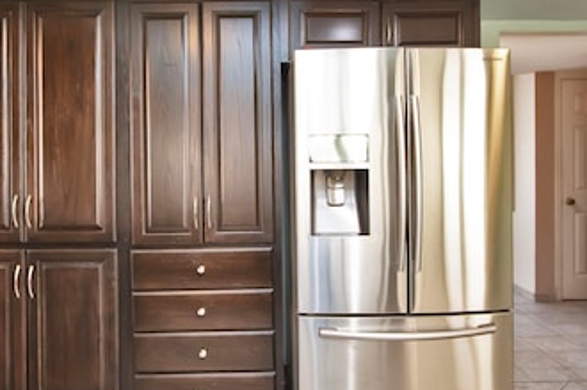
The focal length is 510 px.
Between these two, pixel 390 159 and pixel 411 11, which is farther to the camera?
pixel 411 11

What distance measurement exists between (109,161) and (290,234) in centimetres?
97

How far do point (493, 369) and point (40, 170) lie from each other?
7.50 ft

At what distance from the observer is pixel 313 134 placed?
7.04 feet

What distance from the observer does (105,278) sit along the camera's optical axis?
2490mm

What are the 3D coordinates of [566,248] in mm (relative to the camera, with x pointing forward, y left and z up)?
(5234, -2685, -514)

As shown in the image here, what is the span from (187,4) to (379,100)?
3.64ft

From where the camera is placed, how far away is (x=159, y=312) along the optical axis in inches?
99.0

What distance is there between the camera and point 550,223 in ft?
17.2

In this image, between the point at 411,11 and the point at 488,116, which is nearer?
the point at 488,116

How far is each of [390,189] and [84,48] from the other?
5.37ft

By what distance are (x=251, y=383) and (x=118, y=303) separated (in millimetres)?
772

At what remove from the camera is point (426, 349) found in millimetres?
2197

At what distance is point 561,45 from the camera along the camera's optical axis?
419cm

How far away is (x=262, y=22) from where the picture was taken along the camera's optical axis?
8.26ft

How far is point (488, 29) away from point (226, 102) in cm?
169

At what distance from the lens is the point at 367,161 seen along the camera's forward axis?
2.16 metres

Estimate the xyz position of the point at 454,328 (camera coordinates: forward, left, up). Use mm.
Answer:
(2214, -670, -557)

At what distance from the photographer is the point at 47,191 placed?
8.03ft

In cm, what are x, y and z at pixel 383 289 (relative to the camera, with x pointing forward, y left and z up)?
(218, -37, -39)
